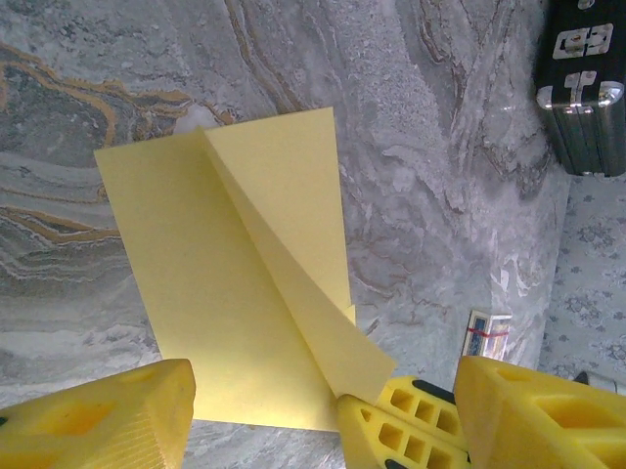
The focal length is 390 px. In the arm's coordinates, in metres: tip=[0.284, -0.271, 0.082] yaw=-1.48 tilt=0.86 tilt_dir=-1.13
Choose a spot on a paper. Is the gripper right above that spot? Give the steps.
Paper: at (229, 217)
Spot straight below the gripper: (185, 309)
Gap right in the image ~ 0.019 m
Gap up in the image ~ 0.032 m
Image right, in the arm's axes = (cos(yaw), sin(yaw)) = (cos(-1.48), sin(-1.48)) = (0.091, -0.996)
Image up, in the arm's axes = (-sin(yaw), cos(yaw)) = (0.996, 0.091)
Move = gap right * image right + gap up * image up = 0.019 * (0.091, -0.996) + 0.032 * (0.996, 0.091) = (0.034, -0.016) m
Goal = tip + move = (0.284, -0.271) + (0.034, -0.016) = (0.318, -0.287) m
Length of the move = sqrt(0.034**2 + (-0.016)**2) = 0.038 m
Lined up (within 0.02 m)? 0.038 >= 0.02, so no
